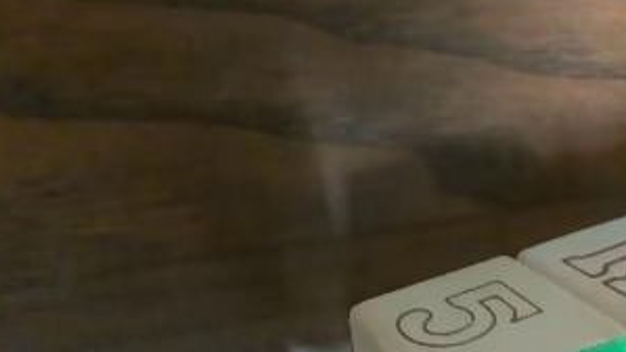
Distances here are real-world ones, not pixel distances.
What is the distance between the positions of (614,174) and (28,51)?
93 millimetres

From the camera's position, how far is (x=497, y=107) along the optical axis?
4.16 inches

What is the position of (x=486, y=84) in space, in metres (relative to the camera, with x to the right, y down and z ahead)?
(0.027, -0.014, 0.104)

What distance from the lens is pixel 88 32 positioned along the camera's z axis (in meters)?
0.086

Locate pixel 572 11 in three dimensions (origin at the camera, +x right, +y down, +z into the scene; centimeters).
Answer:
(4.1, -2.6, 10.6)

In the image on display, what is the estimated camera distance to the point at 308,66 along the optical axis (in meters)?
0.095

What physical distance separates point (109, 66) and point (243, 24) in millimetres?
18

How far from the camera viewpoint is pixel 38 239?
3.54 inches

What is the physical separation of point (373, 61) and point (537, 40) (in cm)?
2.7

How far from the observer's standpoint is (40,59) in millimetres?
85

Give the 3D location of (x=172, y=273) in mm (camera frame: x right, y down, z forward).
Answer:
(-20, 14, 96)

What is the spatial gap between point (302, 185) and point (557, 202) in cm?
4.6

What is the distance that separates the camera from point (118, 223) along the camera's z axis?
9.2 cm

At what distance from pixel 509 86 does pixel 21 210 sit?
7.2 cm

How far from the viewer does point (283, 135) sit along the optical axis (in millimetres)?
97

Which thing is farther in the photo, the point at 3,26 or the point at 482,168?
the point at 482,168

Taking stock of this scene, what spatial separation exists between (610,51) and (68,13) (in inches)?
3.21

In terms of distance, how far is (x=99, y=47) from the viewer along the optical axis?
0.087 meters

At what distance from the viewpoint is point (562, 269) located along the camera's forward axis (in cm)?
10.3
